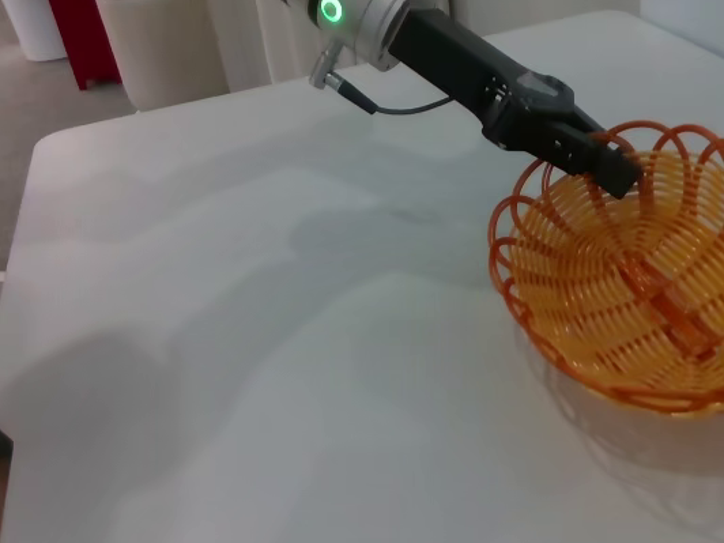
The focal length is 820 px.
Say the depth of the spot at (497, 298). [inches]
Roughly 18.1 in.
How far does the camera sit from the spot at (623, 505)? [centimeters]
That's 33.1 cm.
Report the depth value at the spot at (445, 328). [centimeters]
Depth: 44.5 cm.
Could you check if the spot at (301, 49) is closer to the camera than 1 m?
no
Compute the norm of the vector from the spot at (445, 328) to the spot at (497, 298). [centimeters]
roughly 3.8 cm
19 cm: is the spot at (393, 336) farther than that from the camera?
yes
